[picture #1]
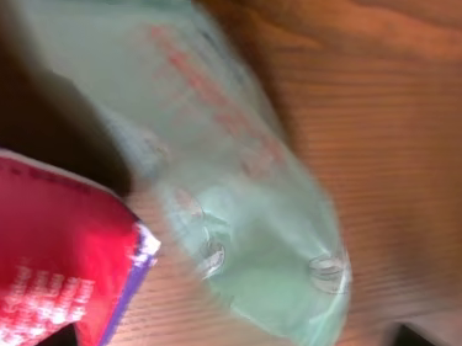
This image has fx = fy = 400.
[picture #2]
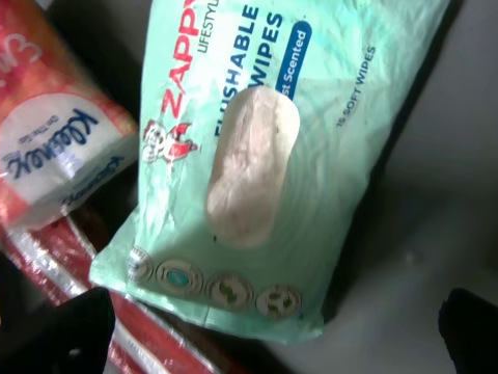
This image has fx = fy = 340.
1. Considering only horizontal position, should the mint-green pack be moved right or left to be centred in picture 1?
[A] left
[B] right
[B]
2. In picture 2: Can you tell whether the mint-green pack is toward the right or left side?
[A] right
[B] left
[A]
